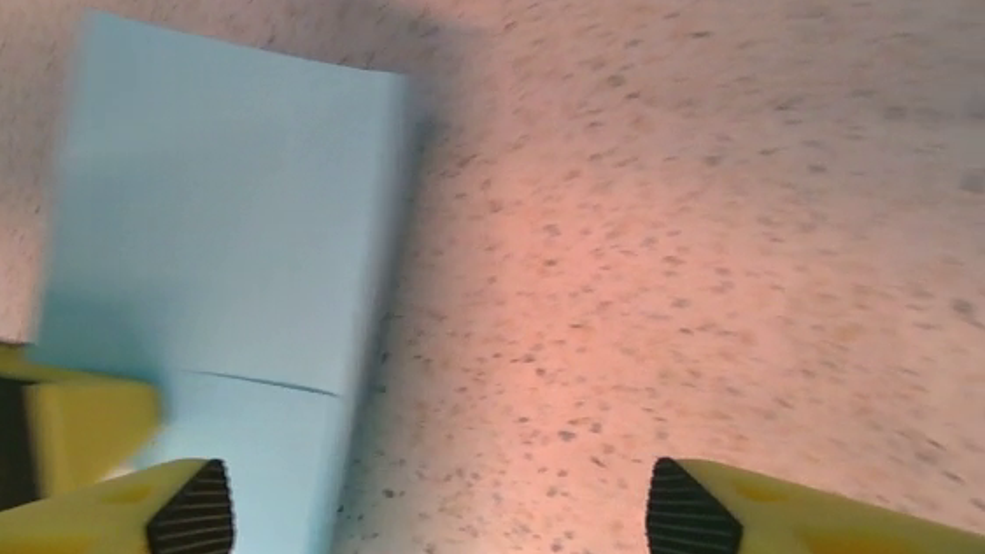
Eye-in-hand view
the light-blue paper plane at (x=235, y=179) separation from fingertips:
0.138 meters
